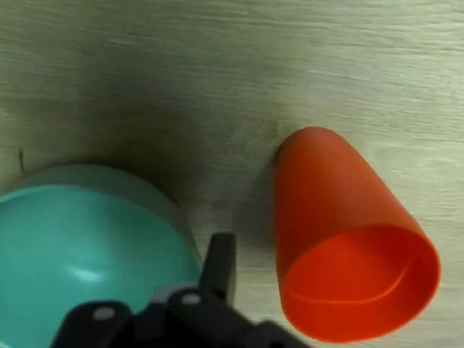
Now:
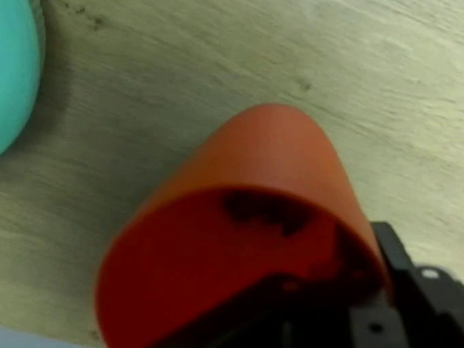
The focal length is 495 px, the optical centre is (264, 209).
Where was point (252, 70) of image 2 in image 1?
hidden
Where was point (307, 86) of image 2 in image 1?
hidden
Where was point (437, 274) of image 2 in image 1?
on the gripper
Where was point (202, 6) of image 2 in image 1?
hidden
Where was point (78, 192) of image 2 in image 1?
hidden
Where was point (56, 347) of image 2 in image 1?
out of view
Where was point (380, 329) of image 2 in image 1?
on the gripper
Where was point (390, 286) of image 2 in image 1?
on the gripper
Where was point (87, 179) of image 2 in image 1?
hidden
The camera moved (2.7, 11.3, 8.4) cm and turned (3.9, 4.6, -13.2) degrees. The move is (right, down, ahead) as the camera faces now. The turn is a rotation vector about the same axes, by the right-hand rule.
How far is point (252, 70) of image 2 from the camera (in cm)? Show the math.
In image 1: hidden, so can't triangulate
Depth: about 29.3 cm
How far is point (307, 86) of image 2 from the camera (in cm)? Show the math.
In image 1: hidden, so can't triangulate
Depth: about 30.0 cm
